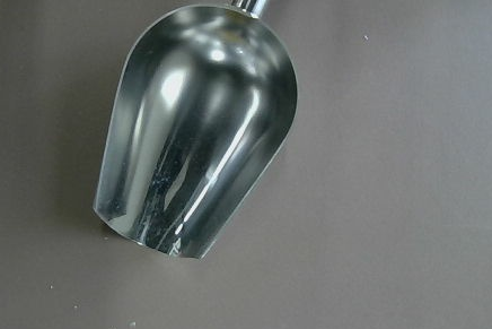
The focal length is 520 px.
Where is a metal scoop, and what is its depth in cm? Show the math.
Position in the image: (198, 148)
Endpoints: (137, 41), (296, 81)
Span in pixels = sqrt((296 - 137)**2 + (81 - 41)**2) = 164 px
Physical span ~ 9.1 cm
Distance = focal length * physical span / span in pixels = 520 * 9.1 / 164 = 28.9 cm
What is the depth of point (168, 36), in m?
0.285
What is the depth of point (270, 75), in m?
0.289
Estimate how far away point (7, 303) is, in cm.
31.4
